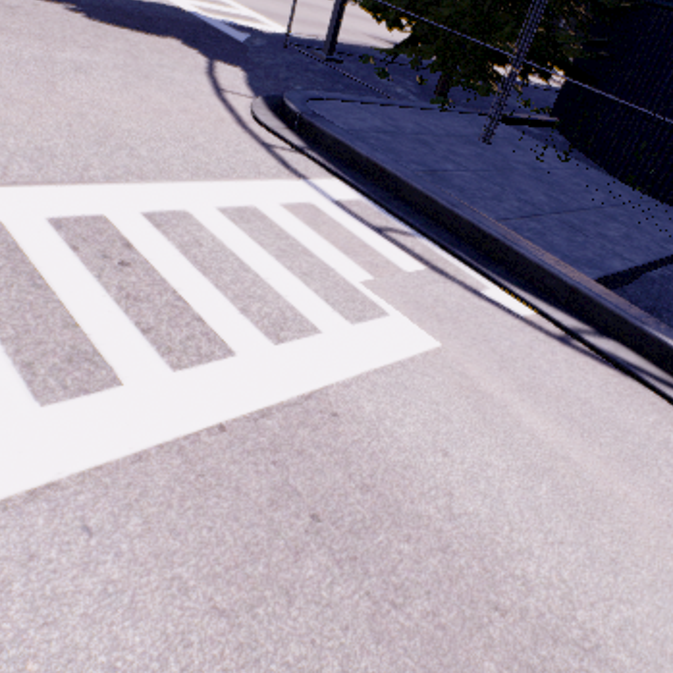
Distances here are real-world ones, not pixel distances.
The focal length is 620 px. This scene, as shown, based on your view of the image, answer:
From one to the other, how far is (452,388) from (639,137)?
8.78m

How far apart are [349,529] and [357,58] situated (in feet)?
43.1

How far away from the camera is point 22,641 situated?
2.27 meters

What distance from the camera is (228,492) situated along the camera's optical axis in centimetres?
299

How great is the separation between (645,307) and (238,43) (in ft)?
30.7

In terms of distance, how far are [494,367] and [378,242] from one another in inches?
74.9

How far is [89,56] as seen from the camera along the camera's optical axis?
27.2 feet

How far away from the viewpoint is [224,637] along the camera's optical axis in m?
2.44

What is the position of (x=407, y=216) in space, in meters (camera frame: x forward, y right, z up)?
(6.42, 0.78, 1.29)

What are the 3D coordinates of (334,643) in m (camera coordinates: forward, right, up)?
(2.52, 0.01, -1.19)

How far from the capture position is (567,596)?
9.80 feet

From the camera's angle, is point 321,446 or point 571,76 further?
point 571,76

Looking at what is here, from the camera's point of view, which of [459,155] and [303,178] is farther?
[459,155]

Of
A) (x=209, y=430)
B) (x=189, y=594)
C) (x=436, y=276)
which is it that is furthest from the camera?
(x=436, y=276)

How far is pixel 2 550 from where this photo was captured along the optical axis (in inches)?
98.7

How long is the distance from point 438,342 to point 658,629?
228 cm

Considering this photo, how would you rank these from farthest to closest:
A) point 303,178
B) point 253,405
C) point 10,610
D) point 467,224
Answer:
point 303,178, point 467,224, point 253,405, point 10,610

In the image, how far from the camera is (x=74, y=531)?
2.64 meters

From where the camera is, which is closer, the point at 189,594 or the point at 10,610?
the point at 10,610

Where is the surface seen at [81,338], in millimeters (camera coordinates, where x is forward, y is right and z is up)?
(3614, -1418, 6)

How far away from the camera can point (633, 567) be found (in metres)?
3.25

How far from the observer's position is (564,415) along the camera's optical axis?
14.0ft

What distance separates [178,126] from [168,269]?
3.23m
